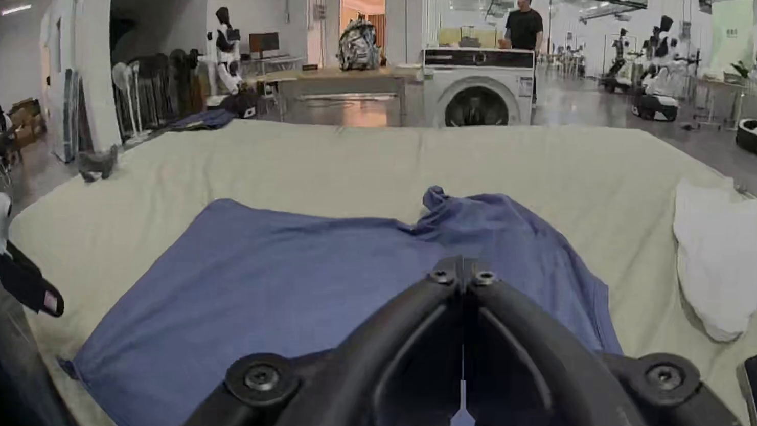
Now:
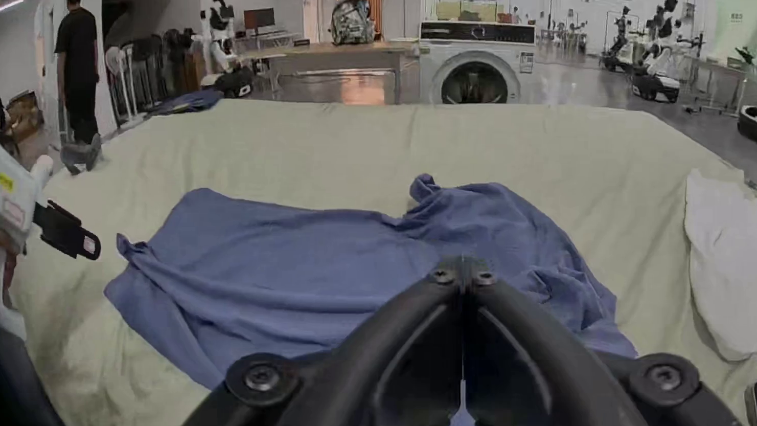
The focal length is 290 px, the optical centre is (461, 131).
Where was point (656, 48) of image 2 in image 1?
[653, 68]
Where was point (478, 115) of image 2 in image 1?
[483, 135]
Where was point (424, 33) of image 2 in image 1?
[428, 59]
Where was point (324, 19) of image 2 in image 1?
[328, 44]
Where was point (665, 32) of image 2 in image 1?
[662, 52]
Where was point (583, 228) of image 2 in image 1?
[579, 231]
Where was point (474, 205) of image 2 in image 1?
[481, 212]
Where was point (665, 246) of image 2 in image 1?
[655, 245]
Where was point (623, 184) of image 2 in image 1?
[615, 194]
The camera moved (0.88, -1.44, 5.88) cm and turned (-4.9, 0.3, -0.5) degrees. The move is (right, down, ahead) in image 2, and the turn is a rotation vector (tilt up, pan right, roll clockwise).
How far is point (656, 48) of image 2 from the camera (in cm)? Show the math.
In image 1: (653, 68)
Lens distortion: too large to triangulate
Depth by eye: about 358.9 cm
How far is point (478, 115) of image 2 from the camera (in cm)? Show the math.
In image 1: (483, 135)
Lens distortion: small
Without the rotation = (483, 135) rotated by (4.9, -0.3, 0.5) degrees = (482, 110)
Disparity in y = 110 - 115 = -5 px, too small to triangulate
Depth by eye: about 85.7 cm
